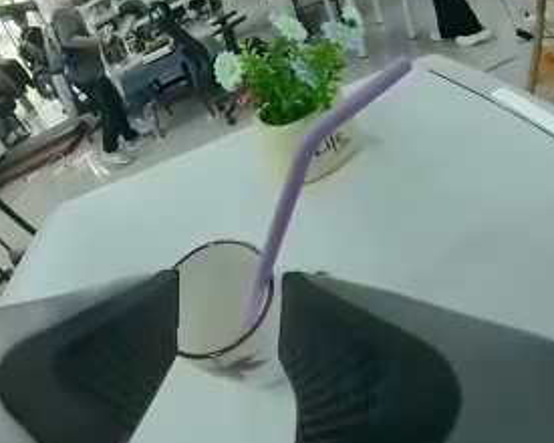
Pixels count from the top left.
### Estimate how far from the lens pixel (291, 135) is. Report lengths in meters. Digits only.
0.33

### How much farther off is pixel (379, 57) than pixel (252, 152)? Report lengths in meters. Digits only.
1.72

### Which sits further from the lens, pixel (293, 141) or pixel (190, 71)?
pixel (190, 71)

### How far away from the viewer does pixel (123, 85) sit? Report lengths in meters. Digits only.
2.17

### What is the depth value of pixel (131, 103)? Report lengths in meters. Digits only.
2.37

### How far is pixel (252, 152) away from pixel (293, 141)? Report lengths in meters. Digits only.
0.13

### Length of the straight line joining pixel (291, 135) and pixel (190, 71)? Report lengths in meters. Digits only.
2.24

